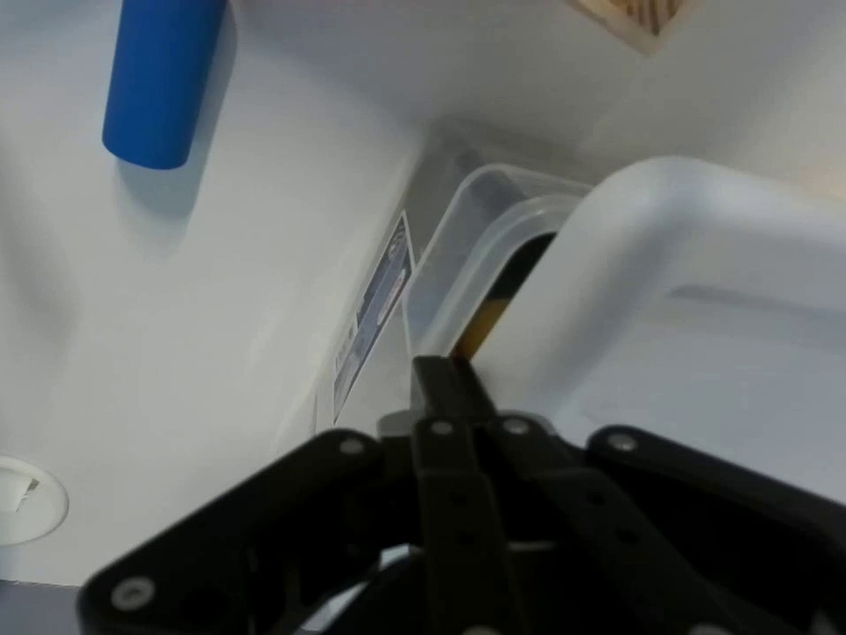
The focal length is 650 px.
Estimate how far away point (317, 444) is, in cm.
12.1
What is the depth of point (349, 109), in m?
0.247
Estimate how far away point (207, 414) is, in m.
0.345
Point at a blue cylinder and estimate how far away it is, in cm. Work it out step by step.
Position in the image: (170, 27)
Edge pixels: (112, 72), (204, 86)
Apparent span = sqrt((204 - 112)^2 + (86 - 72)^2) = 93 px
Physical span: about 2.9 cm
Distance from the camera = focal length * physical span / apparent span = 650 * 2.9 / 93 = 20.3 cm
